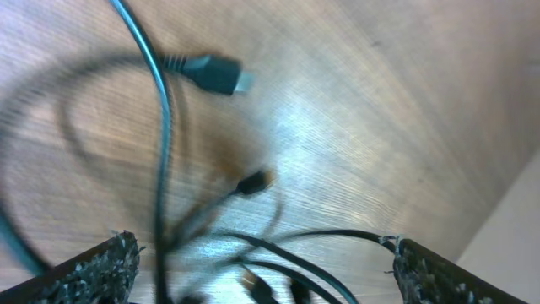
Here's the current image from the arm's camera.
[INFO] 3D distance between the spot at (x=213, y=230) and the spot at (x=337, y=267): 212 millimetres.
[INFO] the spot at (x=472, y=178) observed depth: 488 millimetres.
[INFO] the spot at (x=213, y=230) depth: 218 millimetres.
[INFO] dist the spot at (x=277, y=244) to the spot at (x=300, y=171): 80 millimetres.
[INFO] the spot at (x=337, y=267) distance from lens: 357 millimetres.
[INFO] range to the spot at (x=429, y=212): 446 millimetres.
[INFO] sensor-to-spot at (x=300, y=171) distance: 242 millimetres.
